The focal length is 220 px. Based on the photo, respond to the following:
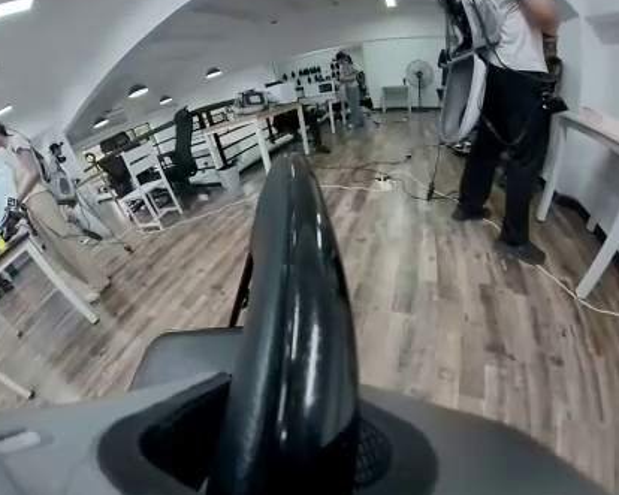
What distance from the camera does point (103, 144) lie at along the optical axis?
1755 millimetres

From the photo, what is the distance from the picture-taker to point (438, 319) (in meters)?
0.901

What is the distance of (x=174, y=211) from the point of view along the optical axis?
2.424m

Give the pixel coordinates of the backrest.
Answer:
(299, 301)

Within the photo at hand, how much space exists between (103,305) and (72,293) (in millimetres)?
310

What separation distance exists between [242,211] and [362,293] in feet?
4.614

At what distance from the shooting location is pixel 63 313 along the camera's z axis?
1.183 metres

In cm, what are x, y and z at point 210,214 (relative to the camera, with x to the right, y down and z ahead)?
(-98.8, -34.5, 211.3)

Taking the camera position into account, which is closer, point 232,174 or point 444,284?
point 444,284

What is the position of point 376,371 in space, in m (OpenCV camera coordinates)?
(0.258, 0.451, 0.761)

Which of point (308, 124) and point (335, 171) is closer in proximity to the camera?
point (335, 171)

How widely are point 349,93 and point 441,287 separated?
15.600 ft

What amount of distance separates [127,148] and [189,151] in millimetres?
726

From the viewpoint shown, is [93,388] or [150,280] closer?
[93,388]

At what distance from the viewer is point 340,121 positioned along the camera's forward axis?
17.134 feet

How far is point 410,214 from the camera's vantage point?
62.53 inches

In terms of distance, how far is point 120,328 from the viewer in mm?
1030

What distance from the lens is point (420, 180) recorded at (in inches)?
80.32

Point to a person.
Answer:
(509,77)
